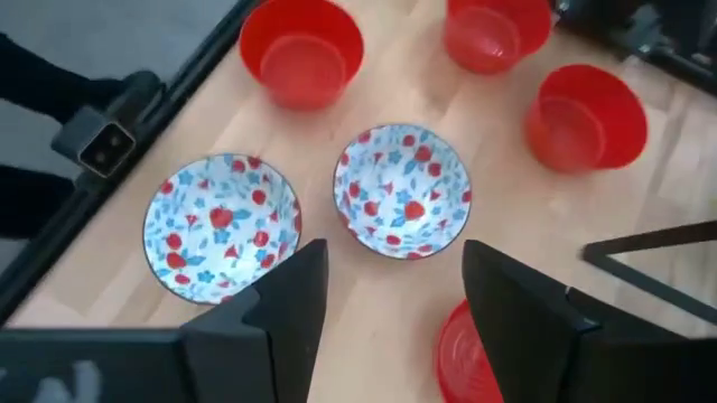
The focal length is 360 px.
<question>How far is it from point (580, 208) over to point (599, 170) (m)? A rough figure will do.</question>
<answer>Approximately 0.05 m.</answer>
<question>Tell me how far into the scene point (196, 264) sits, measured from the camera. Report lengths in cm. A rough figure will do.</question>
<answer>Somewhere near 30 cm.</answer>
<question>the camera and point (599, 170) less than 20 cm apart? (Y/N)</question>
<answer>N</answer>
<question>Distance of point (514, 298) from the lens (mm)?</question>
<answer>It's roughly 76 mm from the lens.</answer>
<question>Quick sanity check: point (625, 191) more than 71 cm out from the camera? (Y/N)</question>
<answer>N</answer>
